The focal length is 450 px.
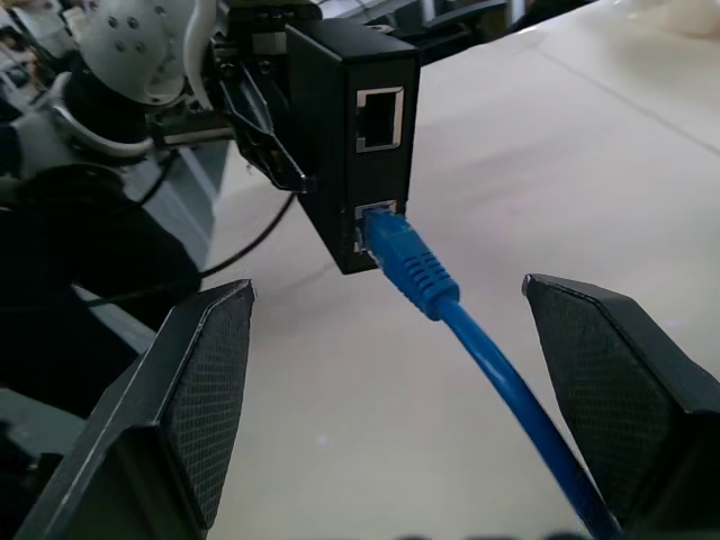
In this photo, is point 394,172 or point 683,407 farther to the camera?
point 394,172

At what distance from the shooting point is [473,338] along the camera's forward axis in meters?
0.092

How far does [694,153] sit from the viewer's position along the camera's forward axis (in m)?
0.298

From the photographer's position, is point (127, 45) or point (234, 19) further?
point (127, 45)

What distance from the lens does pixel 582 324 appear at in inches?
3.08

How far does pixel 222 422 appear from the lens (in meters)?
0.075

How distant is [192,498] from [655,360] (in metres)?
0.069

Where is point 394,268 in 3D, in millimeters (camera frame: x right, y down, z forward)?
(11, 0, 121)

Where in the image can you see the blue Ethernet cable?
[419,275]

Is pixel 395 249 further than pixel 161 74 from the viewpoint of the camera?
No

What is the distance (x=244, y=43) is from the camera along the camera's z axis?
16.0 cm

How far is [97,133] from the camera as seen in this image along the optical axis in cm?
26.3

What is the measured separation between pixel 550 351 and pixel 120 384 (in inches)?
3.11

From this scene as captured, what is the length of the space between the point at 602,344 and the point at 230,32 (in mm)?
155

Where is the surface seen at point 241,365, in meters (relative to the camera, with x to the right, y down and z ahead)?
(-0.022, 0.019, 0.088)

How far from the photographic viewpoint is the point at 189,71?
0.173 metres

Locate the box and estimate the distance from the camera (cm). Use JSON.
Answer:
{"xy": [336, 123], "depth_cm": 11.9}

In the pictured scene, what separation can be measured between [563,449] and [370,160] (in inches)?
3.34

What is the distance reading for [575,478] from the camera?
0.232 feet
